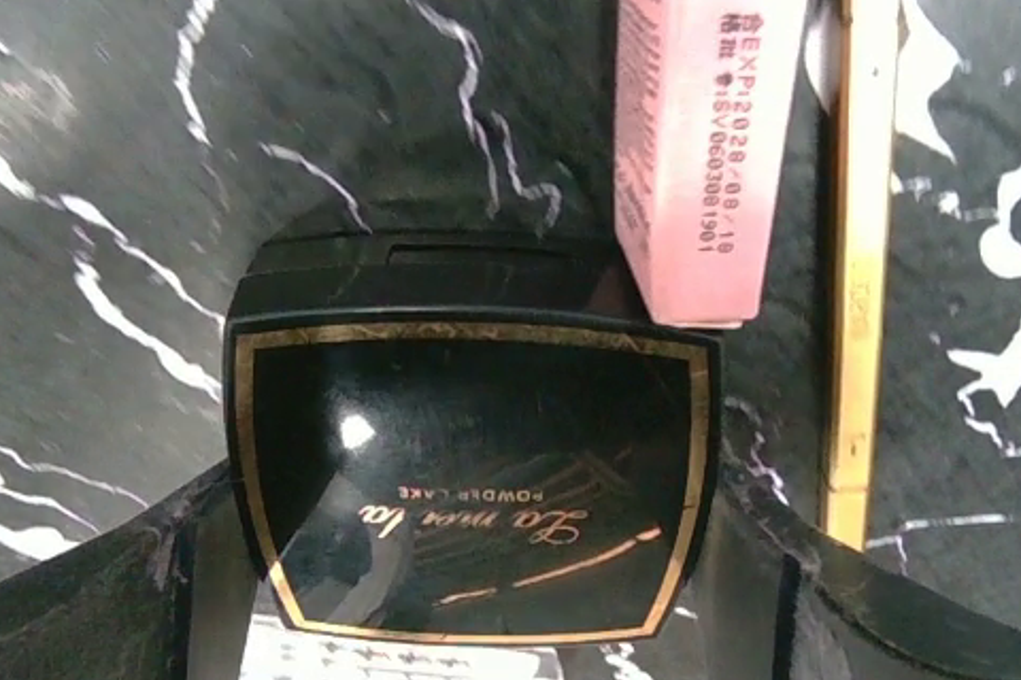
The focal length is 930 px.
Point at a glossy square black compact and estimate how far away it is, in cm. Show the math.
Location: (471, 415)
Opposite edges: (230, 439), (717, 439)
Size in pixels = 717 − 230 = 487 px
Actual size ≈ 6.5 cm
Distance = focal length × actual size / size in pixels = 930 × 6.5 / 487 = 12.4 cm
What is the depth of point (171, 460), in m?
0.149
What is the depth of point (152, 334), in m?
0.134
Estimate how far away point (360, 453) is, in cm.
12.3
